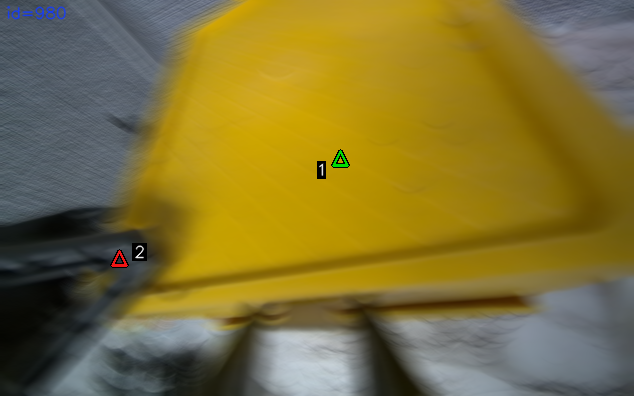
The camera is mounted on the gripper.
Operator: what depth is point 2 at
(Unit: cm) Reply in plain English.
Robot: Roughly 8.2 centimetres from the viewpoint.
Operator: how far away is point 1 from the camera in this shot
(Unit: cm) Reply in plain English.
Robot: Around 8.7 centimetres.
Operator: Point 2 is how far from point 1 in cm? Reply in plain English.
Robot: Around 9.0 centimetres.
